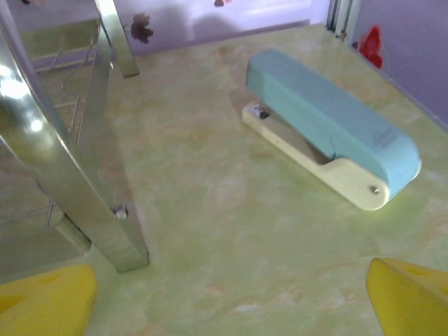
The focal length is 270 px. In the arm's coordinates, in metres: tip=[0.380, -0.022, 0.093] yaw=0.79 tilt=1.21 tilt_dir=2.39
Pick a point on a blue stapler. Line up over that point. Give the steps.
Blue stapler: pixel (329, 140)
Where the gripper would land: (244, 334)
Offset right in the picture ≈ 0.068 m
Offset up in the picture ≈ 0.106 m
Picture right, in the arm's axes = (cos(yaw), sin(yaw)) = (cos(0.79), sin(0.79)) = (0.704, 0.710)
Picture up, in the arm's axes = (-sin(yaw), cos(yaw)) = (-0.710, 0.704)
Move = offset right * picture right + offset up * picture up = 0.068 * (0.704, 0.710) + 0.106 * (-0.710, 0.704) = (-0.027, 0.123) m
Goal = tip + move = (0.380, -0.022) + (-0.027, 0.123) = (0.353, 0.101) m
Length of the move = sqrt((-0.027)^2 + 0.123^2) = 0.126 m
Already lined up (within 0.02 m)? 0.126 >= 0.02, so no
